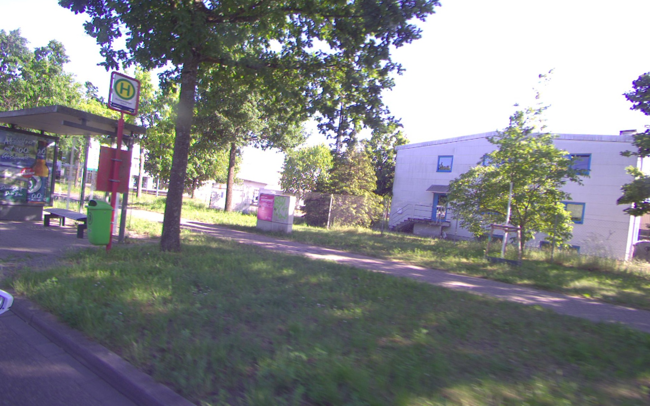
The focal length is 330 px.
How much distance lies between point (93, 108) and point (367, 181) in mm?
14986

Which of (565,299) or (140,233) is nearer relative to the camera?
(565,299)

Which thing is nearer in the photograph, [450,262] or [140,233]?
[140,233]

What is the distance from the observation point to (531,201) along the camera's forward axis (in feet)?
45.5

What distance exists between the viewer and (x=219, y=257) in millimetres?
6547

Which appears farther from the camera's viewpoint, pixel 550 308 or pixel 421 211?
pixel 421 211

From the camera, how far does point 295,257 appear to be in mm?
7532

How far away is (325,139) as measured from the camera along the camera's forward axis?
6.72m

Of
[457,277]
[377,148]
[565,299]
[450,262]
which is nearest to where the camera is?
[565,299]

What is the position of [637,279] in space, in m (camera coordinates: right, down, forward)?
(9.62, 2.03, 10.34)

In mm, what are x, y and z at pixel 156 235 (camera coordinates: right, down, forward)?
(-4406, 579, 8643)

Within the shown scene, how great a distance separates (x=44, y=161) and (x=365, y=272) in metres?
9.06

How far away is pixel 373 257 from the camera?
375 inches

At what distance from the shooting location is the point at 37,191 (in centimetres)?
896

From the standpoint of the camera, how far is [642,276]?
11137mm

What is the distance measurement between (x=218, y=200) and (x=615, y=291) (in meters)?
19.4

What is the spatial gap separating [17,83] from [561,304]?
40.1 meters

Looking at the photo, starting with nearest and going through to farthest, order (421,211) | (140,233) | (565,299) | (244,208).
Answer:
1. (565,299)
2. (140,233)
3. (244,208)
4. (421,211)

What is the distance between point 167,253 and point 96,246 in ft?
3.70

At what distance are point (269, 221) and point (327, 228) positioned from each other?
513 centimetres

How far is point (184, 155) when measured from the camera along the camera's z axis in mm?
6530

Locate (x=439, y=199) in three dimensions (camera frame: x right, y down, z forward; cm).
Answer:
(962, -108, 2845)

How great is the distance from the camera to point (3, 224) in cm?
810
